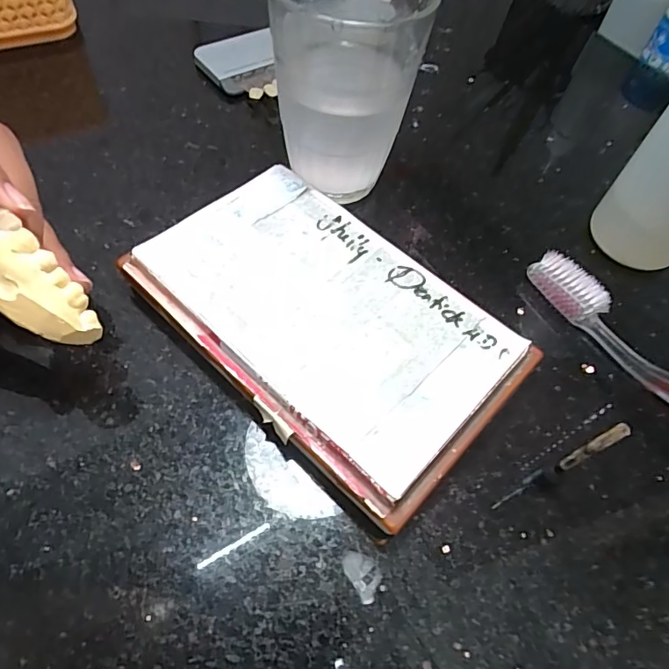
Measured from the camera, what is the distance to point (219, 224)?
21.3 centimetres

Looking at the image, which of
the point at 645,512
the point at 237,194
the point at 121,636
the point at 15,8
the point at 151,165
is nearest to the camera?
the point at 121,636

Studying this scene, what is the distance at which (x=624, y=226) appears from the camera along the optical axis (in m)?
0.244

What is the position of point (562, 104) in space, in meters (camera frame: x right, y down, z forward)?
(0.210, -0.211, 0.452)

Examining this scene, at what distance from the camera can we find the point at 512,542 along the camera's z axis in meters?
0.174

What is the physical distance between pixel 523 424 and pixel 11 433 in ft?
0.643

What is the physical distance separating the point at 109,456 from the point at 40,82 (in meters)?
0.261

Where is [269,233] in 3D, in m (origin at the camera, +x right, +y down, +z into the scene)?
(-0.028, -0.044, 0.214)

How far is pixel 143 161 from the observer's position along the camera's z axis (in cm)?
26.1

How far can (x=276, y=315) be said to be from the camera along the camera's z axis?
19.2cm

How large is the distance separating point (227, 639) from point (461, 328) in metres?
0.135

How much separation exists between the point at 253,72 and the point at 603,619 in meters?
0.324

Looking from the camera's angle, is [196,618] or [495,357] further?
[495,357]

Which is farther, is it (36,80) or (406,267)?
(36,80)

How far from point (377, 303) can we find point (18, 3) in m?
0.285

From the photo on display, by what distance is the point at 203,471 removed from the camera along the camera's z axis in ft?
0.587

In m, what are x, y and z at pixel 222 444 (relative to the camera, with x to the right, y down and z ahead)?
(-0.042, 0.042, 0.185)

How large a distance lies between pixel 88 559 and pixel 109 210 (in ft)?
0.523

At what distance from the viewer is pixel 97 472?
0.176 m

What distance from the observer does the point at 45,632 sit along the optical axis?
0.490 feet

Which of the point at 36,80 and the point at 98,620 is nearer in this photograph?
the point at 98,620

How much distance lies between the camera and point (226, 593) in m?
0.159

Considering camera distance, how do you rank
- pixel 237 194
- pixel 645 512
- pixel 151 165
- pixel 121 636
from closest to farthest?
pixel 121 636
pixel 645 512
pixel 237 194
pixel 151 165
